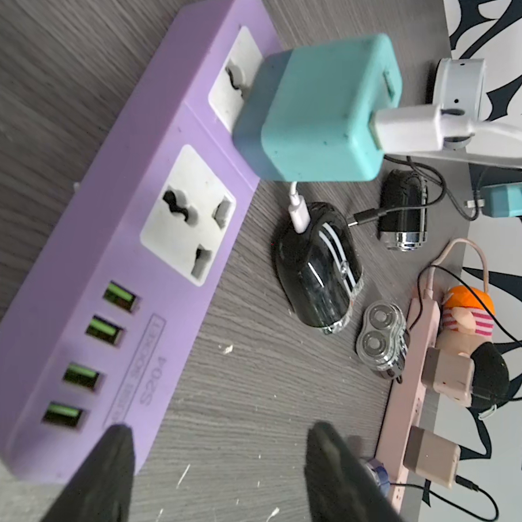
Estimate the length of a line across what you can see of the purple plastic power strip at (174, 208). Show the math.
True size: about 15.5 cm
Endpoints: (23, 479), (274, 31)
Apparent size = sqrt((274 - 23)^2 + (479 - 31)^2) = 514 px
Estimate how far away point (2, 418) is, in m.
0.092
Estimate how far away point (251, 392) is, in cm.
22.1
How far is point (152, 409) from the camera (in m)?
0.119
